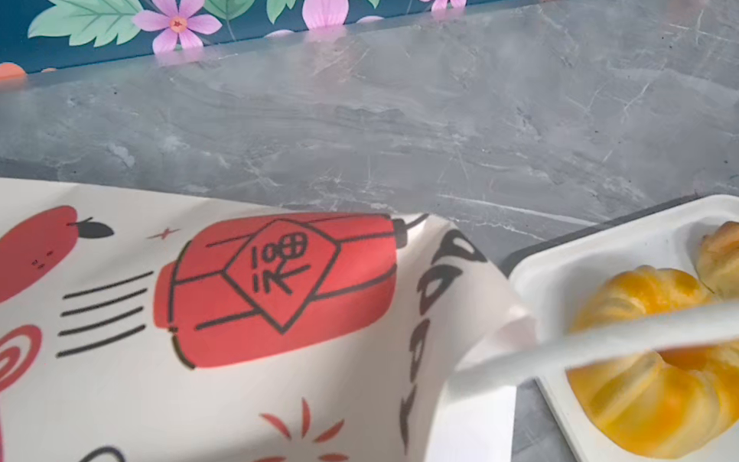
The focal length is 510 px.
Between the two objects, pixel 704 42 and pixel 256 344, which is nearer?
pixel 256 344

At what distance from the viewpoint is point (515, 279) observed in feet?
1.01

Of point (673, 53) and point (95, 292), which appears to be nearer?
point (95, 292)

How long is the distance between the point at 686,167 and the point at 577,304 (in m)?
0.17

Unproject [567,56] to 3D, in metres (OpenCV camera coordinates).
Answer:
(0.179, -0.147, 0.450)

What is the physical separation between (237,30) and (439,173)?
216 millimetres

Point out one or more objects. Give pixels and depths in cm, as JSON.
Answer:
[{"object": "paper bag", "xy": [100, 359], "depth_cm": 17.9}]

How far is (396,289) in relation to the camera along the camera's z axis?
155mm

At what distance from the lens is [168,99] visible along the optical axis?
1.253ft

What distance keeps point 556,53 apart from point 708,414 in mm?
318

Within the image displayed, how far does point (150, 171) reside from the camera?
1.129 ft

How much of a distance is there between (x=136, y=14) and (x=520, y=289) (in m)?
0.34

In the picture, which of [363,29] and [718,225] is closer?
[718,225]

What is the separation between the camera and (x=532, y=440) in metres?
0.26

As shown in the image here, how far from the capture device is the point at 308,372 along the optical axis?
0.504ft

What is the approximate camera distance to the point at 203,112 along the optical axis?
1.240 feet

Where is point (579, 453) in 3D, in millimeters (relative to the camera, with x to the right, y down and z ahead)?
(107, 105, 252)

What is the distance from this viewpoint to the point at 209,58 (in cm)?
41.2
